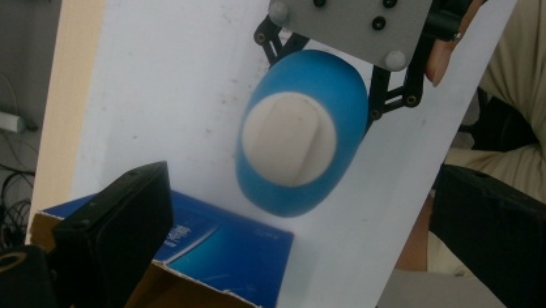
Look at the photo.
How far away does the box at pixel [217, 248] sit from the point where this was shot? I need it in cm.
31 cm

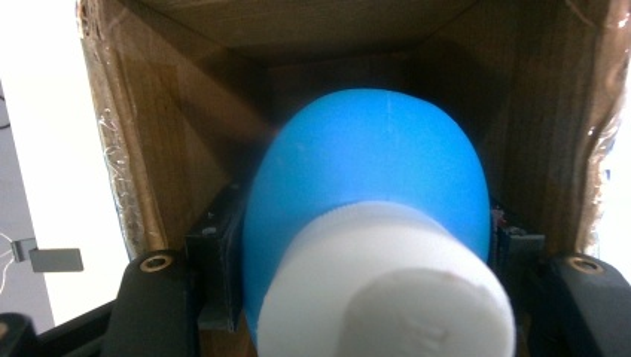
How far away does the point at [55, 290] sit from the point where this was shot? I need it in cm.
29 cm

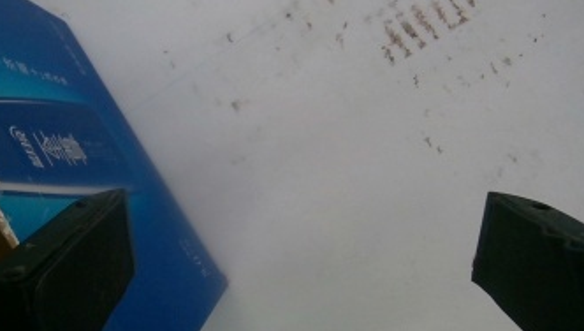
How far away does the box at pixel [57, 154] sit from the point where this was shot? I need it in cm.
18 cm

